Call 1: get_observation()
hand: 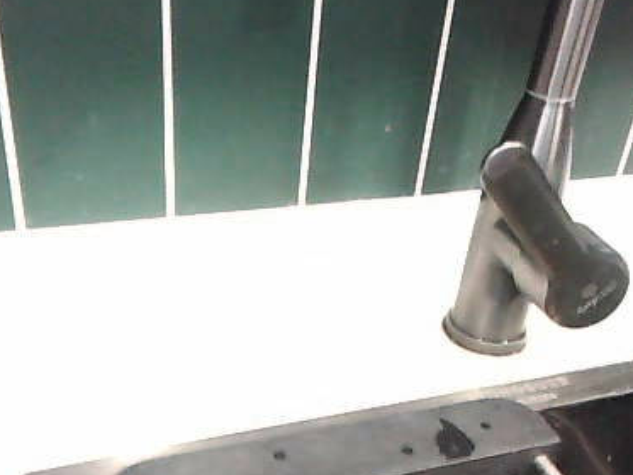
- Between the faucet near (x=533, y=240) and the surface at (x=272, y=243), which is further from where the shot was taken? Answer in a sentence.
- That would be the surface at (x=272, y=243).
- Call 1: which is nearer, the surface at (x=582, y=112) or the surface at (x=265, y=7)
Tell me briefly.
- Closer: the surface at (x=265, y=7)
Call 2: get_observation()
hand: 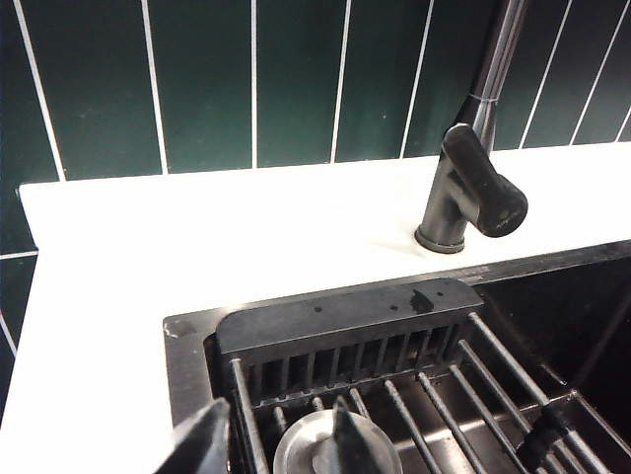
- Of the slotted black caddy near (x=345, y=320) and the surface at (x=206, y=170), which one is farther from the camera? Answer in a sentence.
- The surface at (x=206, y=170) is deeper.
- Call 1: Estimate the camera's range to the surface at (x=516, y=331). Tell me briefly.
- 43.1 centimetres, roughly.
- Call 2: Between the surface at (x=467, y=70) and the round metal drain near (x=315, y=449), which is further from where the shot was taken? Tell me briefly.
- Farther: the surface at (x=467, y=70)
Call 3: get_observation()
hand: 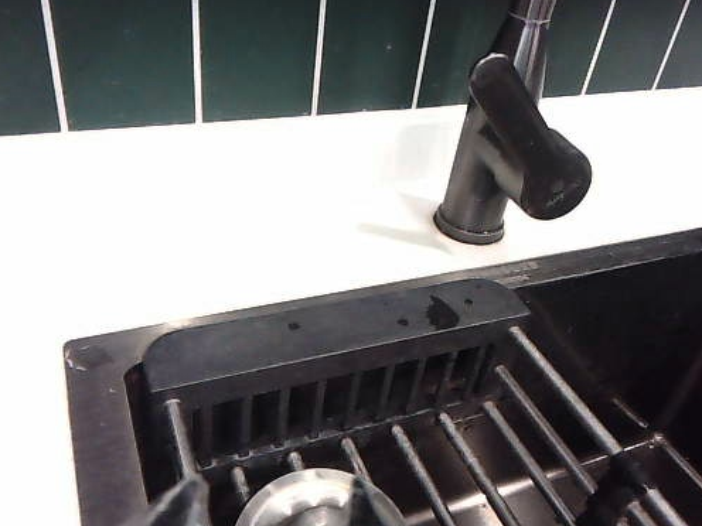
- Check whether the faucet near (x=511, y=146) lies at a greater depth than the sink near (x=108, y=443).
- Yes
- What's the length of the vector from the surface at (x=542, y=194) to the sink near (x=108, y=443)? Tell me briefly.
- Approximately 24.5 centimetres.
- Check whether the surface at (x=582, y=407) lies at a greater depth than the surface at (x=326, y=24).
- No
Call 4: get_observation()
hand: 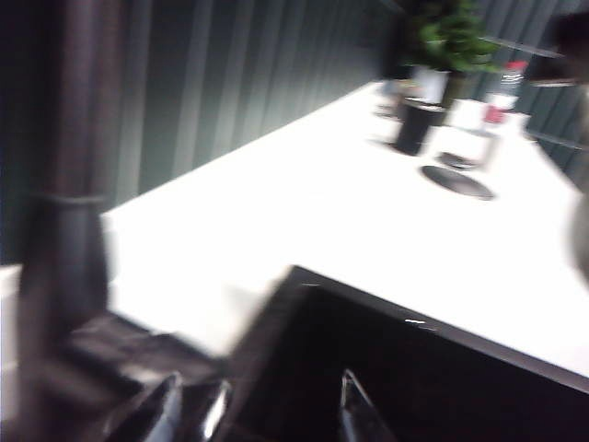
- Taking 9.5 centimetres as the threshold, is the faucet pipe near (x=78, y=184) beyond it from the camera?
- Yes
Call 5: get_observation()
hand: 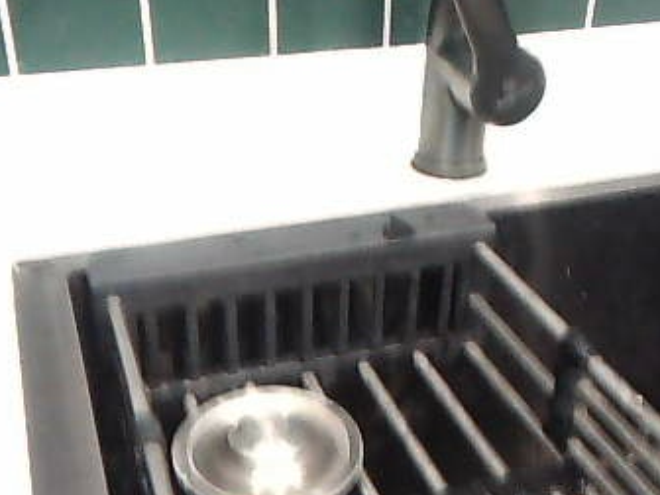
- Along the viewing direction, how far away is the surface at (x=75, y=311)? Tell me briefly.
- Maybe 41.7 centimetres.
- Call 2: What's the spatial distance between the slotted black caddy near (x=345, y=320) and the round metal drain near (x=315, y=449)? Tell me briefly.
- approx 8.9 centimetres
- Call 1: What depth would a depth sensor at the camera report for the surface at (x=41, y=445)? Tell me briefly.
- Maybe 33.8 centimetres.
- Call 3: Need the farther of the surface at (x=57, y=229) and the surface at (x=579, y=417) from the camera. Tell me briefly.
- The surface at (x=57, y=229), I'd say.
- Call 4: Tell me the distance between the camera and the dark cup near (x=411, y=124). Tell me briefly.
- 89.4 centimetres or so.
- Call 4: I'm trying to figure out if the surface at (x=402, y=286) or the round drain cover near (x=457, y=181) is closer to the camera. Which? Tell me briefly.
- The surface at (x=402, y=286), by the look of it.
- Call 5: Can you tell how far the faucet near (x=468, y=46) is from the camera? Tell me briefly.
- Close to 46.9 centimetres.
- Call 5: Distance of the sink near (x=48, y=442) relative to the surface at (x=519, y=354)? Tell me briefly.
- roughly 23.1 centimetres
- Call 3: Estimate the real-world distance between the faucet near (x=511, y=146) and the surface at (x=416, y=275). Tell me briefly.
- Close to 9.6 centimetres.
